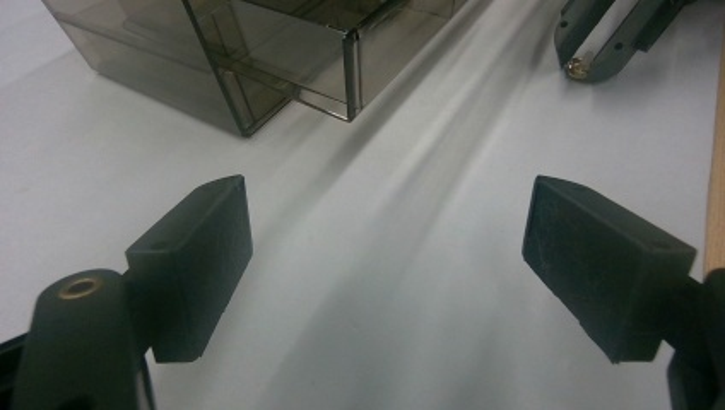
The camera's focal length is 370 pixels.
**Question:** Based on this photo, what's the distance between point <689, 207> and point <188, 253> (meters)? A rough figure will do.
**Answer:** roughly 0.16 m

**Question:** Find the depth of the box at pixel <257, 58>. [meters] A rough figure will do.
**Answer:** roughly 0.14 m

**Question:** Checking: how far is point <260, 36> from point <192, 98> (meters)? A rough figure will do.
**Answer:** roughly 0.06 m

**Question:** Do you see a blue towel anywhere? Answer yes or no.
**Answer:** no

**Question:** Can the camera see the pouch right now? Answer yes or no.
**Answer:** no

